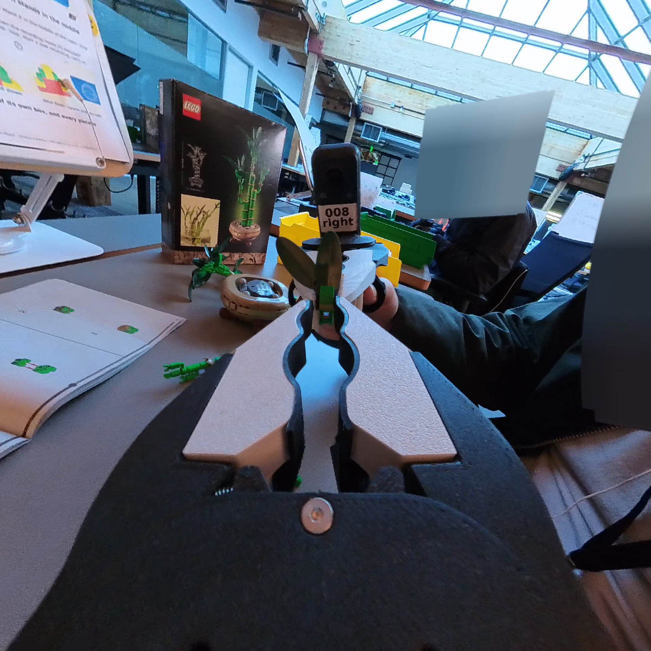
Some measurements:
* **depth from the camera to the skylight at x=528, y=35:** 431.3cm
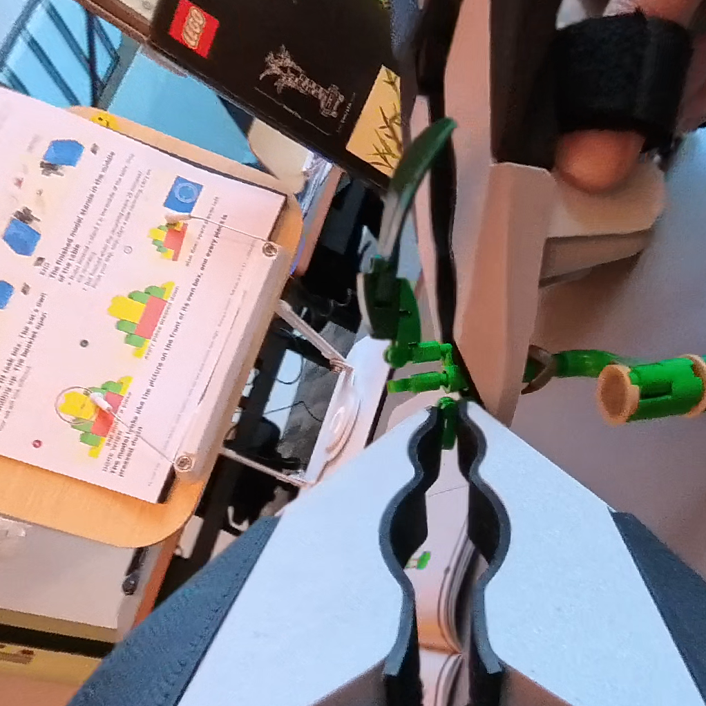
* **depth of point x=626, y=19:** 13.0cm
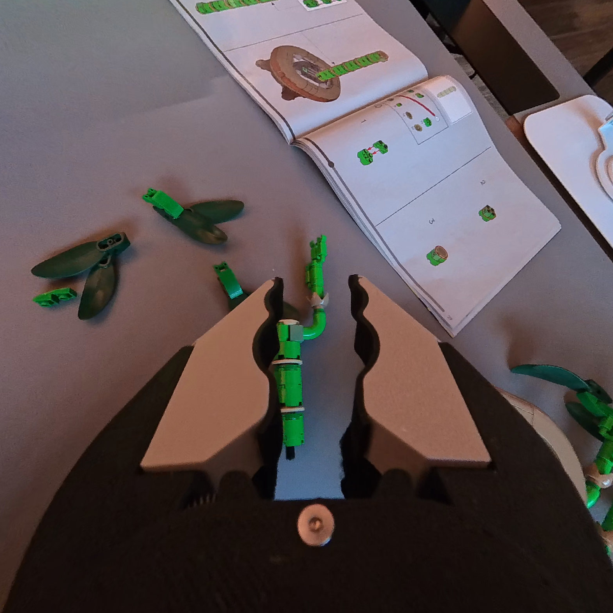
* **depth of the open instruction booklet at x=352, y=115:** 25.5cm
